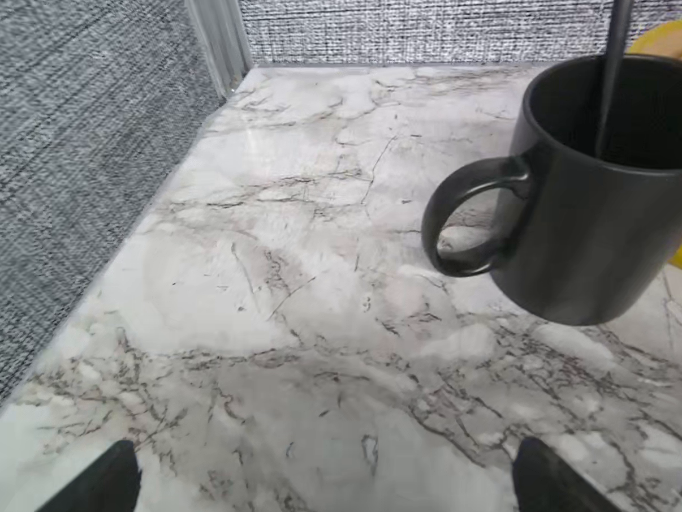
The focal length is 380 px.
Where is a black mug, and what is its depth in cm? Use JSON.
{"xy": [594, 220], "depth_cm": 14.8}
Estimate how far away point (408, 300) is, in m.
0.22
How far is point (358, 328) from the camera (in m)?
0.21
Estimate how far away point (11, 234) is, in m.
0.27
